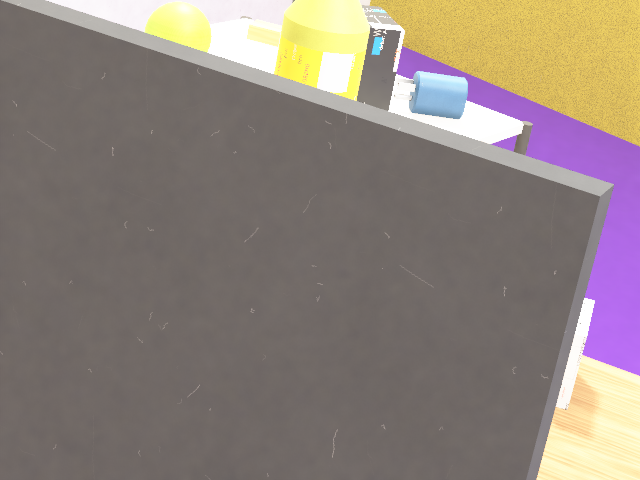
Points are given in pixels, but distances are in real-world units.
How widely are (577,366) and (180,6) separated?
0.46m

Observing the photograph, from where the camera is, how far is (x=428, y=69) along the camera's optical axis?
17.686ft

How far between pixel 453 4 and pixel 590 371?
402.6cm

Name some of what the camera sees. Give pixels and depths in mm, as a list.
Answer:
- plug (434,94): 1377 mm

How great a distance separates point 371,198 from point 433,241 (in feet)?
0.11

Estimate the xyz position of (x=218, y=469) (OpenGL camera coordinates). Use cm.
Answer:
(-4.9, -11.0, -78.5)

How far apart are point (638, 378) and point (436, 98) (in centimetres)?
33.9

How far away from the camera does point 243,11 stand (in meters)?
5.22

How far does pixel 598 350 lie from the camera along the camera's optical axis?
141.26 inches

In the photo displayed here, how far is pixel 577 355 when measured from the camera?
140.0 cm

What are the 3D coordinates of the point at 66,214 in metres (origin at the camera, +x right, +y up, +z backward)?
(-0.121, 0.012, -0.784)

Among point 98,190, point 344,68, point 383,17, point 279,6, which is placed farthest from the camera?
point 279,6

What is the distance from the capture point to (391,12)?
18.402 feet

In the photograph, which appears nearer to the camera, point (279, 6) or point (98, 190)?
point (98, 190)

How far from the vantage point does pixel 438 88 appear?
1376 mm

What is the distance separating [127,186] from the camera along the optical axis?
2.504 feet

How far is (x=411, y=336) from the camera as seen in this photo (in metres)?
0.72

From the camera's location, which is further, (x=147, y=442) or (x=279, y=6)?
(x=279, y=6)
